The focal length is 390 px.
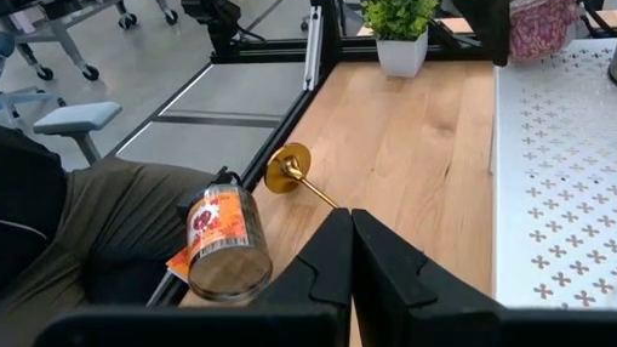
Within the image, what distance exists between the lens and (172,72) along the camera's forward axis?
117.15 inches

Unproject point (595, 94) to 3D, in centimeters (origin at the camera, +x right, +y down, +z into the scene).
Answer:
(20.3, -5.6, 26.9)

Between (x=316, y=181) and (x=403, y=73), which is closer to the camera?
(x=316, y=181)

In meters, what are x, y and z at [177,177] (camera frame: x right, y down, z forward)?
(-0.316, 0.010, 0.956)

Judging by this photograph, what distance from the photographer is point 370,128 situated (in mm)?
557

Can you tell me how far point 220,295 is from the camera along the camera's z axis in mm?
373

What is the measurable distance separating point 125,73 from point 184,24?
3.139ft

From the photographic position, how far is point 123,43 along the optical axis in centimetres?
375.2

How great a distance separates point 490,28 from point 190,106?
95.19 inches

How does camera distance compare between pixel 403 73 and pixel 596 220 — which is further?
pixel 403 73

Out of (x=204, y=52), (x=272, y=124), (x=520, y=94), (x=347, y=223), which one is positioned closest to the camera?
(x=347, y=223)

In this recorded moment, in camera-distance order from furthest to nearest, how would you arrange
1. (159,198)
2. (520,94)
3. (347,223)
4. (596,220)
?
(159,198) → (520,94) → (596,220) → (347,223)

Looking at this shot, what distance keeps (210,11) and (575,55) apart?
25.74 inches

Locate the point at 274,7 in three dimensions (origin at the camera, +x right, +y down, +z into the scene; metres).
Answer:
(-0.312, -1.531, 3.579)

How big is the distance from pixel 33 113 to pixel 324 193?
310.0cm

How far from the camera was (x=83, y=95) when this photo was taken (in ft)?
9.816

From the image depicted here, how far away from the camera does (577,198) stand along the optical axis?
8.03 inches

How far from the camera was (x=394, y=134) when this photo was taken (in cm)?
53.5

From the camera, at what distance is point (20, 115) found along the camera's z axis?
282.4 centimetres

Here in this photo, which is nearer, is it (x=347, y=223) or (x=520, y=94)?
(x=347, y=223)

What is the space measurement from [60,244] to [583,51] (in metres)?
0.908

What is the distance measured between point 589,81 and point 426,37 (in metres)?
0.362

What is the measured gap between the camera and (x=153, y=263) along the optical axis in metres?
0.945
